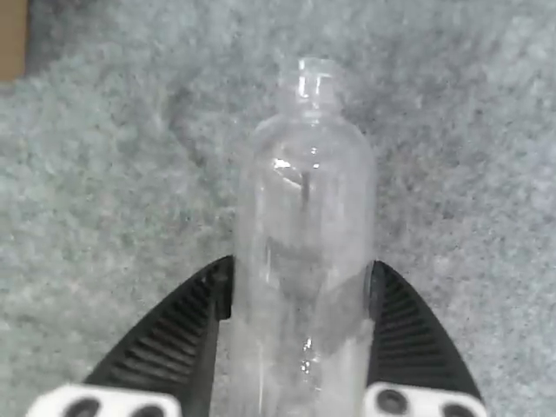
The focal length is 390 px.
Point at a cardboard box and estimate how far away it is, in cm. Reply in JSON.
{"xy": [16, 32], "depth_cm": 11.2}
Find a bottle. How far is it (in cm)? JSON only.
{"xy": [288, 273], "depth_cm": 13.2}
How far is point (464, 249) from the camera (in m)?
0.16
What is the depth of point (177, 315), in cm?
10.3
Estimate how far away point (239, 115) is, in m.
0.13
